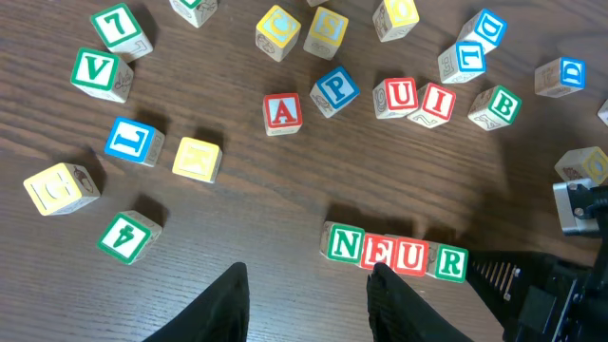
tool tip to the pale wooden cube near [395, 18], in tool frame
A rough figure will do.
right: 0.08 m; up: 0.07 m; forward: 0.25 m
Could you tell me the side and height adjustment to line the gripper up with the red-framed cube near [281, 104]? A rough figure will do.
left: 0.02 m; up: 0.01 m
Check whether the end effector's approach axis comes within 0.047 m of the yellow-faced cube near [199, 153].
no
0.3 m forward along the gripper axis — would that still leave it short of the yellow-faced cube near [199, 153]?
no
